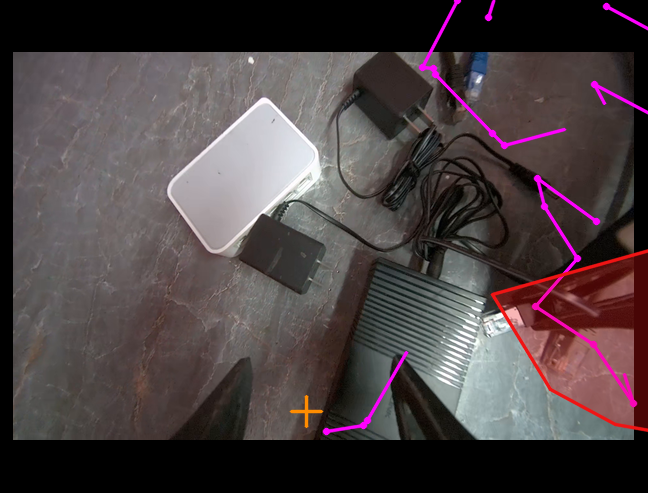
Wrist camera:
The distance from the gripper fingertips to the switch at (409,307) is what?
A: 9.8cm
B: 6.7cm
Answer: B
